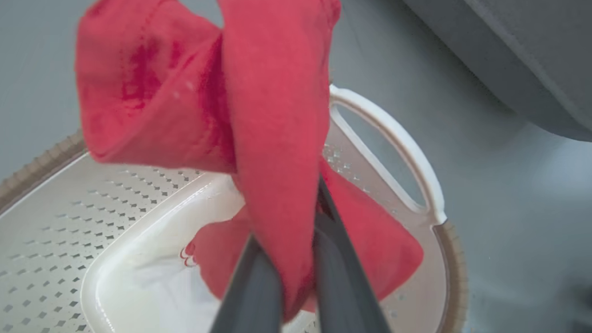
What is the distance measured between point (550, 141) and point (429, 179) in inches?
15.34

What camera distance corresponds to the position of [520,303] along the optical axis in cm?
33.7

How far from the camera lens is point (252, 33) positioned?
0.070 metres

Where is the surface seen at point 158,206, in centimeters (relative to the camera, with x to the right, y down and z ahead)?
(-14.0, 4.0, 28.8)

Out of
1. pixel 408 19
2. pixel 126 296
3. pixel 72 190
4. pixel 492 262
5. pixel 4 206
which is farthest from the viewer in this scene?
pixel 408 19

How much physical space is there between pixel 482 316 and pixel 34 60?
2.029ft

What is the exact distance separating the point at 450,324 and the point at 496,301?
26.0 centimetres

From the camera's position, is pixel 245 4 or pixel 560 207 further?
pixel 560 207

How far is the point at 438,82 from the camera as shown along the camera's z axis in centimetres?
38.7

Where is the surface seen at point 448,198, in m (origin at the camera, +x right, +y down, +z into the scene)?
(0.196, 0.042, 0.352)

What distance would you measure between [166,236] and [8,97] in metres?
0.247

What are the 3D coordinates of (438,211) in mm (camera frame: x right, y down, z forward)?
(83, 27, 160)

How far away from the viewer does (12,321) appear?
19.7 cm

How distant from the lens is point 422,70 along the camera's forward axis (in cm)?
38.8

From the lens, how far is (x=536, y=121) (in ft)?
0.975

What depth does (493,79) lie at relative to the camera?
29.7 cm

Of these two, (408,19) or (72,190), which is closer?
(72,190)

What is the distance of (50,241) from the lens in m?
0.218

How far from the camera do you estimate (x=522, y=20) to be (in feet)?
0.748

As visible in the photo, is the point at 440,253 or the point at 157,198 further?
the point at 157,198

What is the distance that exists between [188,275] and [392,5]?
0.451 meters

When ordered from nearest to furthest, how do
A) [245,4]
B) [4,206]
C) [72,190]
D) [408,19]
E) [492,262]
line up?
[245,4] < [4,206] < [72,190] < [492,262] < [408,19]

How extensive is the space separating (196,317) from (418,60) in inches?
16.75
